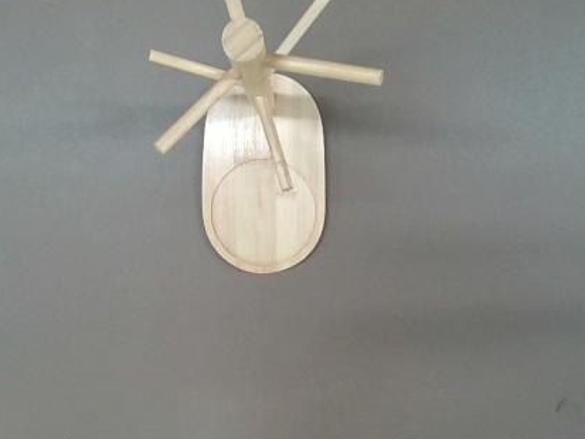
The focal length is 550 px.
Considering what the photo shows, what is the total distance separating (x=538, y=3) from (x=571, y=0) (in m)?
0.035

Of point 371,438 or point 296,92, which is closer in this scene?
point 296,92

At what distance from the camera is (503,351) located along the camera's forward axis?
645 millimetres

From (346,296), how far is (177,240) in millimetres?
205

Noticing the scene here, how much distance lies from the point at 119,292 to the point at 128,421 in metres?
0.161

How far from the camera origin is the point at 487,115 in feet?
2.049

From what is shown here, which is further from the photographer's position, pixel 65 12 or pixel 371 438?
pixel 371 438

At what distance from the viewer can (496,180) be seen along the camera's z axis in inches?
24.79

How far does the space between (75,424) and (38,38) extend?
1.474ft

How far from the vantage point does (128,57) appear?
2.004 ft

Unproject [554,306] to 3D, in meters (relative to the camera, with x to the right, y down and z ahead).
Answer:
(0.305, 0.102, 0.641)

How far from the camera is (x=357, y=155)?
624mm

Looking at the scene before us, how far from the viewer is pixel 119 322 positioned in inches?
24.94

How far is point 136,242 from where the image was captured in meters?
0.626

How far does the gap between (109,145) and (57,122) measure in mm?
63

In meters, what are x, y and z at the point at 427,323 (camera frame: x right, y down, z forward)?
(0.157, 0.122, 0.640)

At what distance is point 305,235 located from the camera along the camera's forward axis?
622 millimetres

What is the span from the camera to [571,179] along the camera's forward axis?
63.1 centimetres

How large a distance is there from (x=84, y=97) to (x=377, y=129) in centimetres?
32.6

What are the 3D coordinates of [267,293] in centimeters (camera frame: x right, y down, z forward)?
(-3.0, 8.7, 63.4)
